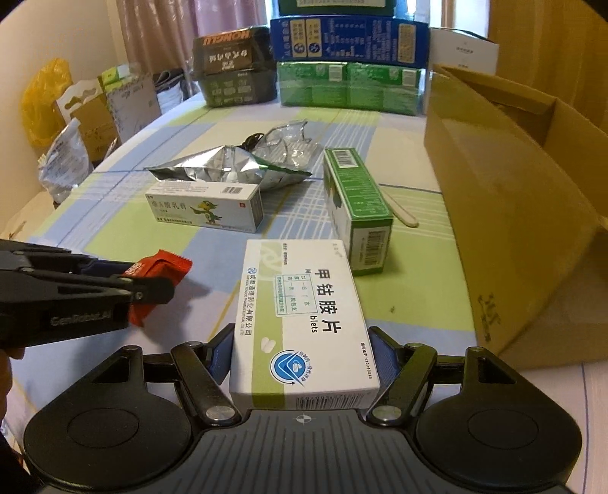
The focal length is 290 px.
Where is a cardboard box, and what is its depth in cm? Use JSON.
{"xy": [300, 350], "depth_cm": 12.2}
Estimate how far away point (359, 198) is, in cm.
19.5
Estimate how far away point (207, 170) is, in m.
0.294
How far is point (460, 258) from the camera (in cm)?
22.2
